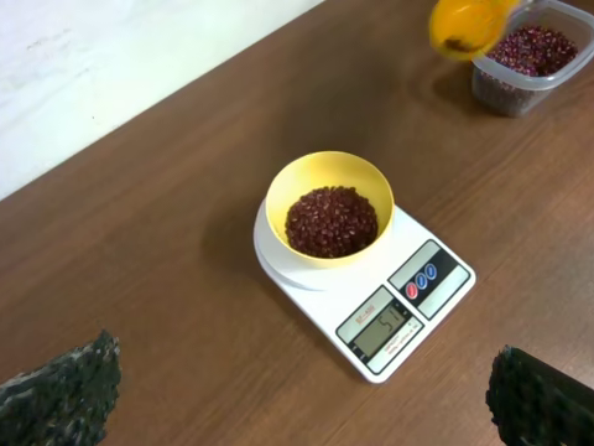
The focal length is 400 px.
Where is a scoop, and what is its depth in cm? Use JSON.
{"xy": [468, 25], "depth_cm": 37.4}
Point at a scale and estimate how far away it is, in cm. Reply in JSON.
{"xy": [379, 309], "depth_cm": 38.8}
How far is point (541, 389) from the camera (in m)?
0.080
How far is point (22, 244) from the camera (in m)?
0.478
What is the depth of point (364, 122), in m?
0.540
